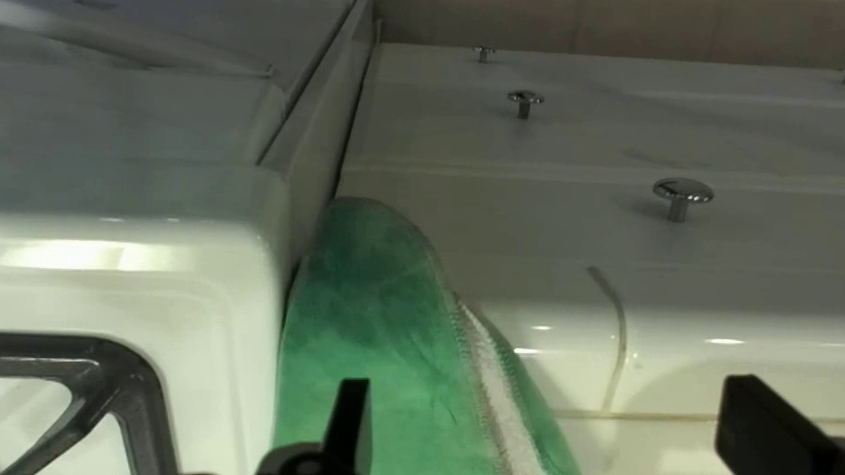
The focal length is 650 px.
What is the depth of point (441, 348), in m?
0.216
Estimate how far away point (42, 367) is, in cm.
22.7
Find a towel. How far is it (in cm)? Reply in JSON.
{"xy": [472, 452], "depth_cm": 24.0}
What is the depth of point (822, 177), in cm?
43.7
